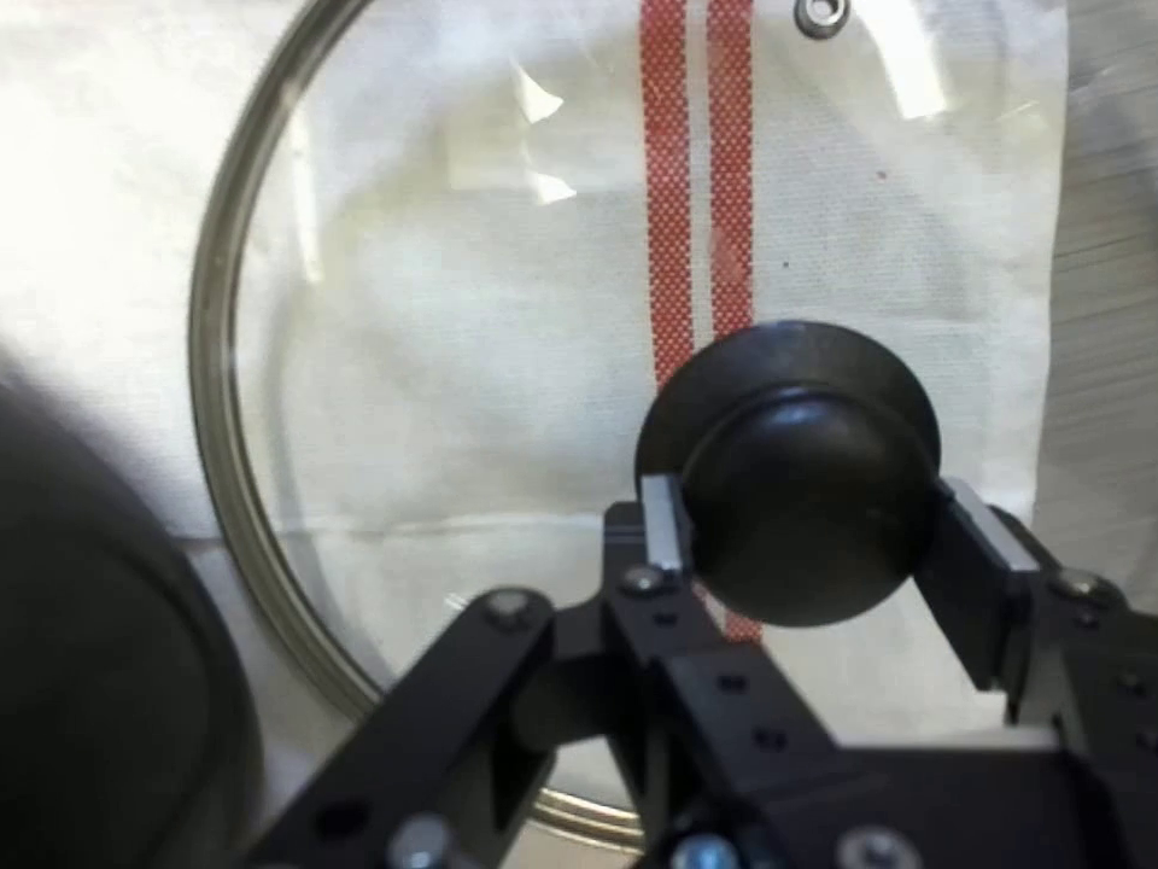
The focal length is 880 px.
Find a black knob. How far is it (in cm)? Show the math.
Position in the image: (793, 432)
Edge pixels: (724, 340), (882, 598)
Apparent size = √((882 − 724)² + (598 − 340)²) = 303 px
Actual size ≈ 5.6 cm
Distance from the camera = focal length × actual size / apparent size = 880 × 5.6 / 303 = 16.3 cm
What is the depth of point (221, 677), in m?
0.217
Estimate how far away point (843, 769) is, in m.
0.084
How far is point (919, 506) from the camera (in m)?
0.158
